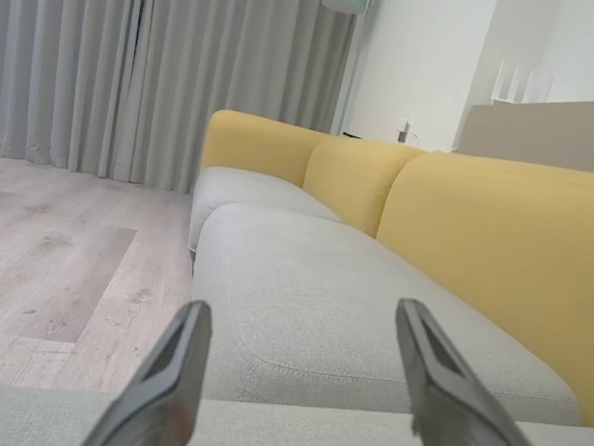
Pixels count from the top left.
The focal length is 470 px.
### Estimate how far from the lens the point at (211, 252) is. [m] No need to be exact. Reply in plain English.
From the viewpoint of this photo, the point at (211, 252) is 1.1 meters away.

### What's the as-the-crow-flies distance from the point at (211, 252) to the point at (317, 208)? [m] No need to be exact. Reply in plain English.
The 3D distance between the point at (211, 252) and the point at (317, 208) comes to 0.9 meters.

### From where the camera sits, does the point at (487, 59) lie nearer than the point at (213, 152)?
yes

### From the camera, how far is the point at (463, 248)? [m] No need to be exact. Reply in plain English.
The point at (463, 248) sits 1.2 meters from the camera.

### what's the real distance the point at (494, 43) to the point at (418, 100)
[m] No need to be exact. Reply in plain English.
From the point at (494, 43) to the point at (418, 100) it is 0.5 meters.

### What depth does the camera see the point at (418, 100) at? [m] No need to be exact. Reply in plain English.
The point at (418, 100) appears at a camera distance of 2.3 meters.

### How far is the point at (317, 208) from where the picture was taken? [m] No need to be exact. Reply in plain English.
The camera is separated from the point at (317, 208) by 1.9 meters.

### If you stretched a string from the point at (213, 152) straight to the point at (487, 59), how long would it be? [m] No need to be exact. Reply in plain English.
The actual distance between the point at (213, 152) and the point at (487, 59) is close to 1.5 meters.

